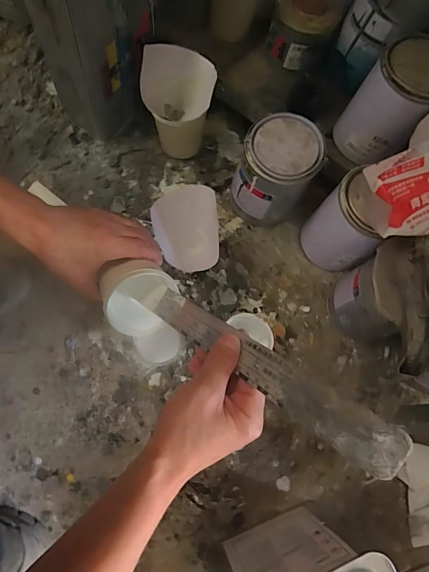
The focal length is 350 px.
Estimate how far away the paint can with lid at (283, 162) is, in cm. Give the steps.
Endpoints: (307, 119), (239, 216)
True size ≈ 18.1 cm
Apparent size = √((307 − 239)² + (216 − 119)²) = 118 px
Distance from the camera = focal length × true size / apparent size = 350 × 18.1 / 118 = 53.7 cm
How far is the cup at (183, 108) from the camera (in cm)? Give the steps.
Endpoints: (178, 45), (178, 159)
True size ≈ 18.0 cm
Apparent size = 159 − 45 = 114 px
Distance from the camera = focal length × true size / apparent size = 350 × 18.0 / 114 = 55.3 cm
